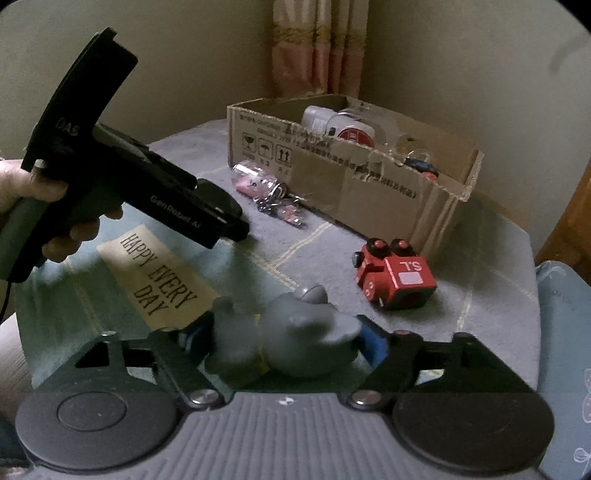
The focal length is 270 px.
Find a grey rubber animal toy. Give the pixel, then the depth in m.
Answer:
[296,343], 0.111 m

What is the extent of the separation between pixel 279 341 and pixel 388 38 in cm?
95.7

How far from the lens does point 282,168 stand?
0.259 metres

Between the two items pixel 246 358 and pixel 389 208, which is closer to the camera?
pixel 246 358

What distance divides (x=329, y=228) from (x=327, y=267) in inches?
1.95

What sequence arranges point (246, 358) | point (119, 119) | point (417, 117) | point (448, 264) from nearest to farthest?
point (246, 358)
point (448, 264)
point (119, 119)
point (417, 117)

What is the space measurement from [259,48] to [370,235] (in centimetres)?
66.2

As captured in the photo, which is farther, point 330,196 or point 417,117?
point 417,117

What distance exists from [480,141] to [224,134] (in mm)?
731

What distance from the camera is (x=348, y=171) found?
21.3cm

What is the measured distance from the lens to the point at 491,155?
0.614 m

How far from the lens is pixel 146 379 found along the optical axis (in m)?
0.124

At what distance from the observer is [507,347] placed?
0.162 meters

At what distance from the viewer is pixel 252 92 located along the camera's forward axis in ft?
2.210

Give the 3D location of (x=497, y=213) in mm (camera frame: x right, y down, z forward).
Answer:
(323, -60, 323)

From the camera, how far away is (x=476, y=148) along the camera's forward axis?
0.308 m

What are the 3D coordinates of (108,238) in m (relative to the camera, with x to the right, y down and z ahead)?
(-0.160, -0.013, 0.213)

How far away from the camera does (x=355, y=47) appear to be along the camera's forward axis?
566 millimetres
